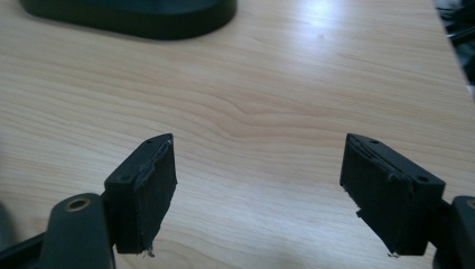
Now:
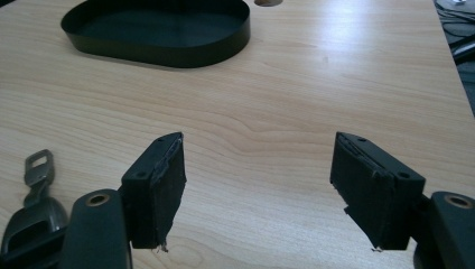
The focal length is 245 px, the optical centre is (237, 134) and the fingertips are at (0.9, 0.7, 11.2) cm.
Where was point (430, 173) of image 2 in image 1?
[438, 161]
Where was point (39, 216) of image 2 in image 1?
out of view
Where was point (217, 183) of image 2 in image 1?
[206, 173]
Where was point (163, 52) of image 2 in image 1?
[136, 19]
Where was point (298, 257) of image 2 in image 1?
[304, 259]
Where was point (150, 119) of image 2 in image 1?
[122, 97]
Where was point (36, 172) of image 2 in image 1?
out of view
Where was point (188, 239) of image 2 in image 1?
[173, 242]
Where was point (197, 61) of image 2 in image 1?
[177, 32]
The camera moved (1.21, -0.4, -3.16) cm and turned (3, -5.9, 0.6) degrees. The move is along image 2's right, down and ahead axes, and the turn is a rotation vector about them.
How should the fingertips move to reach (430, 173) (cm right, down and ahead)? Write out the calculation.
In image 1: (438, 161)
Lens distortion: small
With the camera's turn undone = (438, 161) rotated by (-3, 5.9, -0.6) degrees = (486, 175)
Disparity in x = 486 - 430 = 56 px
Pixels from centre = 486 - 237 = 249 px
Depth = (focal length × move right - pixels from centre × move ahead) / disparity = (245 × 1.21 - 249 × (-3.16)) / 56 = (296.45 - (-786.84)) / 56 = 1083.29 / 56 = 19.3 cm
Right of the camera ≈ 15.5 cm
Down from the camera ≈ 3.1 cm
Offset = (right, down, depth) - fingertips = (15.5, 3.1, 19.3) - (0.9, 0.7, 11.2) = (14.6, 2.4, 8.1) cm
Would the fingertips close on that exact spot? no
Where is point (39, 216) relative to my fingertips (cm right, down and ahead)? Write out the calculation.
In image 1: out of view, so can't triangulate
Depth by eye ≈ 17.2 cm
Right of the camera ≈ -14.0 cm
Down from the camera ≈ 5.9 cm
Offset = (right, down, depth) - fingertips = (-14.0, 5.9, 17.2) - (0.9, 0.7, 11.2) = (-14.9, 5.2, 6.0) cm
Would the fingertips close on that exact spot? no
